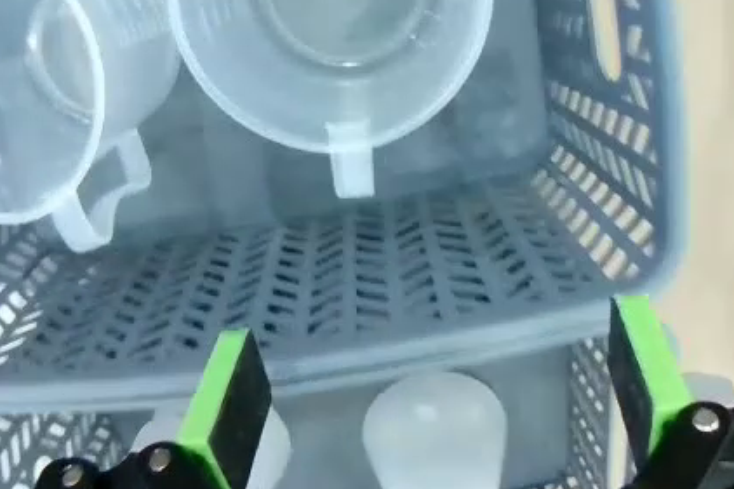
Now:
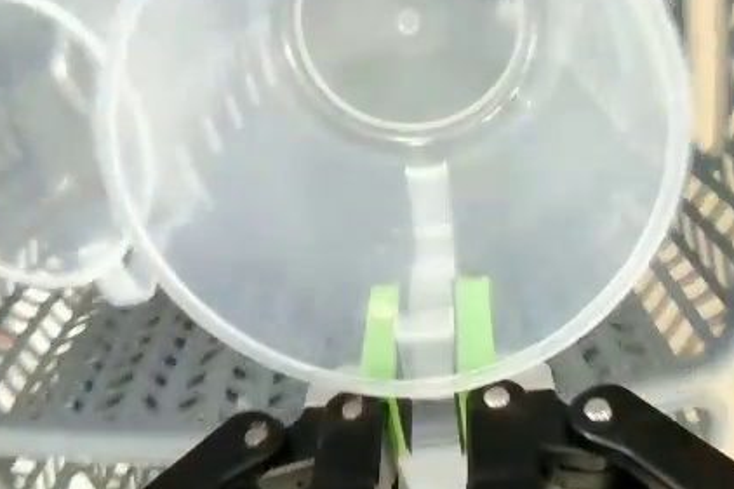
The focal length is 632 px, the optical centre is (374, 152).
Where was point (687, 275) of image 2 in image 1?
[613, 202]
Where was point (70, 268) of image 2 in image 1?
[32, 200]
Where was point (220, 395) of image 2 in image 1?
[170, 334]
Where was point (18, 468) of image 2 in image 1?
out of view
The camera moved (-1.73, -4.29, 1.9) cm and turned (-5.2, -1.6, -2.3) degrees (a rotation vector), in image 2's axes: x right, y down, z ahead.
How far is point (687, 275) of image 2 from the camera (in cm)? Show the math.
Same point in image 1: (613, 202)
Lens distortion: too large to triangulate
Depth ≈ 20.9 cm
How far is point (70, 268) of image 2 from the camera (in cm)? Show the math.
Same point in image 1: (32, 200)
Lens distortion: too large to triangulate
Depth ≈ 18.2 cm
